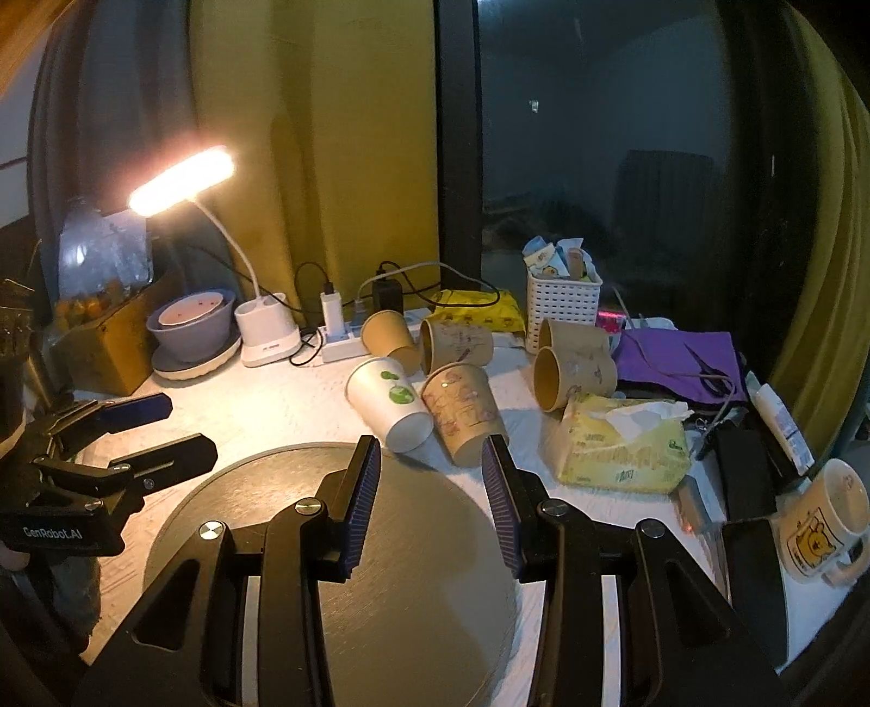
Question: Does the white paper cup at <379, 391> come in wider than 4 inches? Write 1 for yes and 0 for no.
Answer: 0

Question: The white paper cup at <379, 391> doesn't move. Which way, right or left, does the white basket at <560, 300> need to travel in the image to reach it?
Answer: left

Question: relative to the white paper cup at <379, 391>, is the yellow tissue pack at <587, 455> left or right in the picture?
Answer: right

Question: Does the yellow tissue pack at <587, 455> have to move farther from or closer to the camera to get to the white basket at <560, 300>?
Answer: farther

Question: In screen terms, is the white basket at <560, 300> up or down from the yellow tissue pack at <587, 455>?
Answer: up

